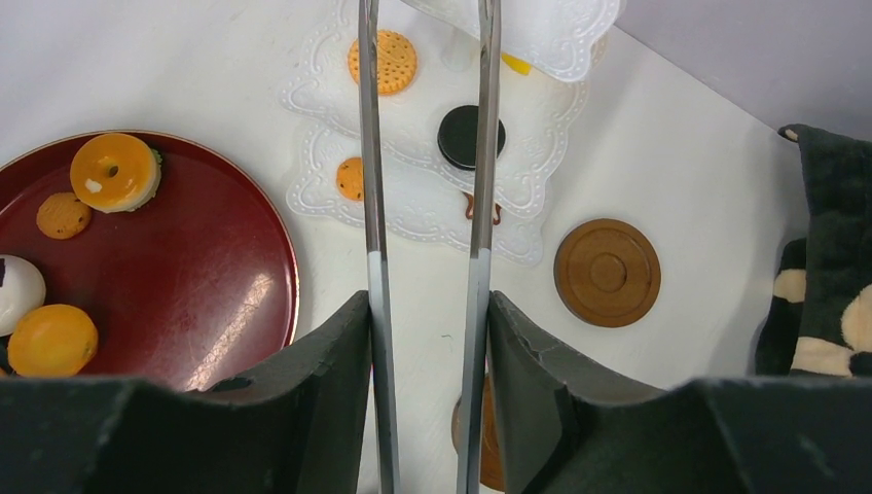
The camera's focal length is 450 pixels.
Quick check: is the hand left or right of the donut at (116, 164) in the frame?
right
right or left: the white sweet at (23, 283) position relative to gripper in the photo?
left
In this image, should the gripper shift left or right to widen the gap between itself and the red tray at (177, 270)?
right
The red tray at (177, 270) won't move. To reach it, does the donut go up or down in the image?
down
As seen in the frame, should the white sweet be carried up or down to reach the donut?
up
